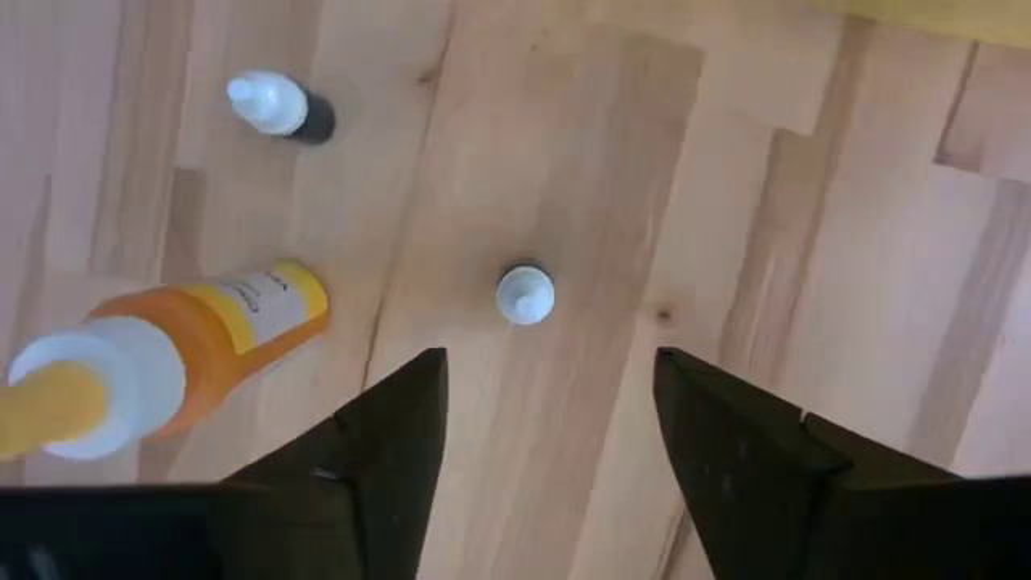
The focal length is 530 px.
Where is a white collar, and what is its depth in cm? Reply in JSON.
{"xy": [161, 361], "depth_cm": 10.1}
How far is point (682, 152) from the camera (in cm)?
18.4
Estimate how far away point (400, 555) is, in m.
0.07
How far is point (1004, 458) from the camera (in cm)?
19.7
